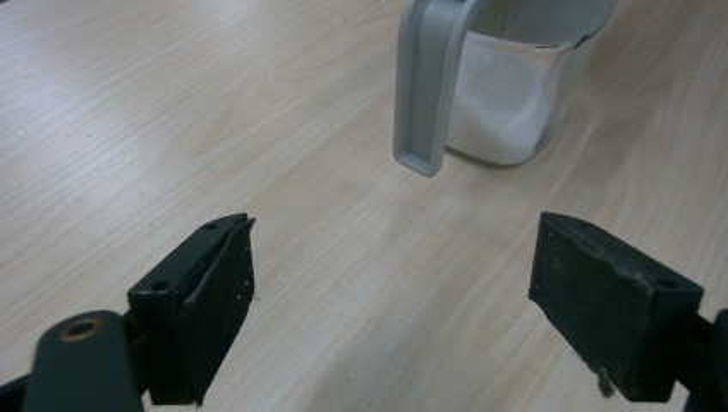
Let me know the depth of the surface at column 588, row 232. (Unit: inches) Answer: 3.2
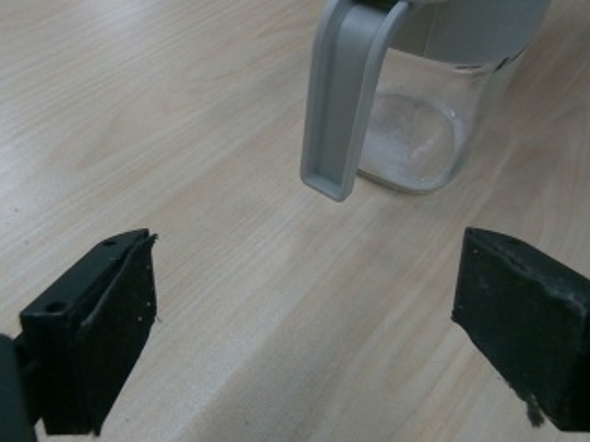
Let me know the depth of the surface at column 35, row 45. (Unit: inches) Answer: 10.9
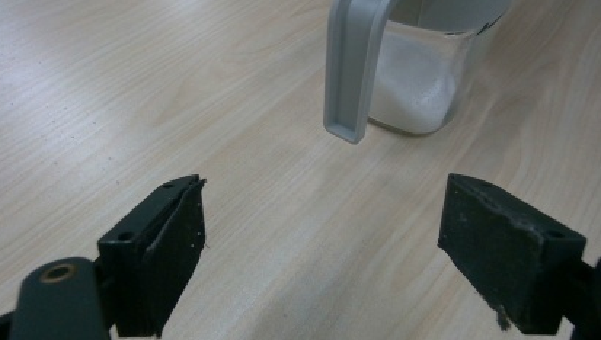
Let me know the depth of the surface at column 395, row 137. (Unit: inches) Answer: 7.5
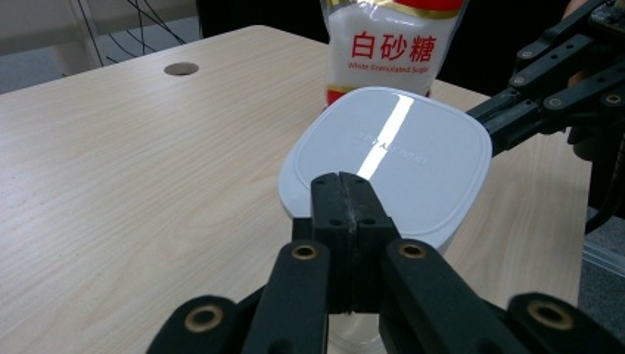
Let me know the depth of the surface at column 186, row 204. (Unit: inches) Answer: 10.6
